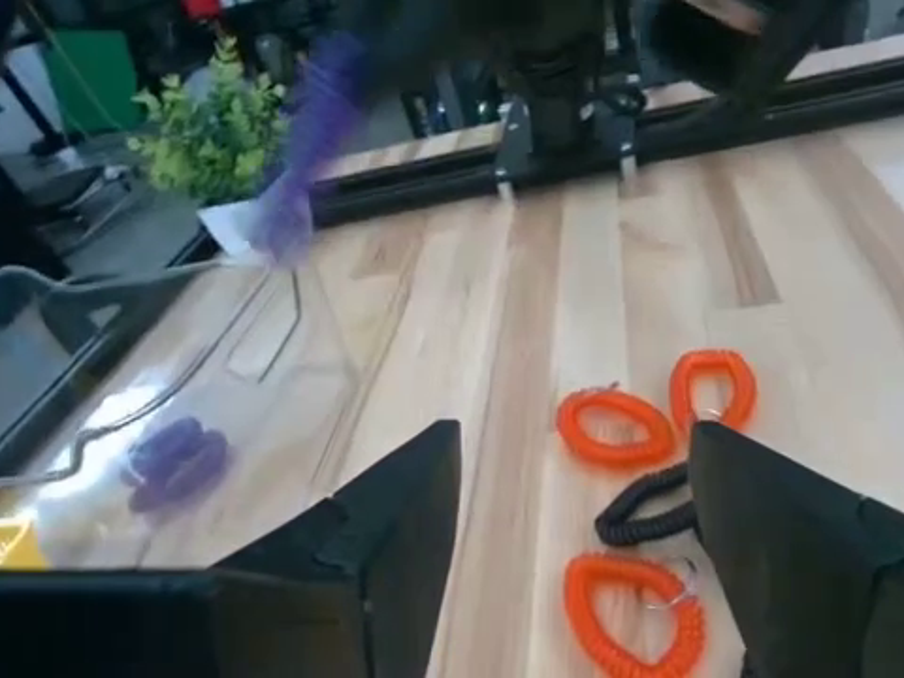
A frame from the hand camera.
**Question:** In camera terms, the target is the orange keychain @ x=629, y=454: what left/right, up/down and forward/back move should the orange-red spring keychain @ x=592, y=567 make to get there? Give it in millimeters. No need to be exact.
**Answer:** 22mm right, 39mm up and 40mm forward

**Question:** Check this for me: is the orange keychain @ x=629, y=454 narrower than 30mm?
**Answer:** nope

